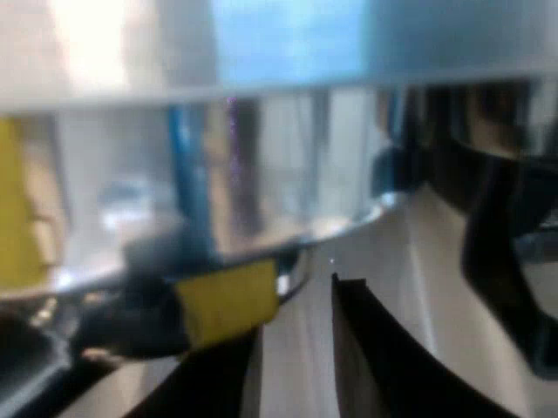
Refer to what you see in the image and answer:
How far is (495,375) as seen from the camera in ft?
0.589

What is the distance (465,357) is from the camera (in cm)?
18.0

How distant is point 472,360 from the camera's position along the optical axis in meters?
0.180

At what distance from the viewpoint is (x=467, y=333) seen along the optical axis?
0.590 feet
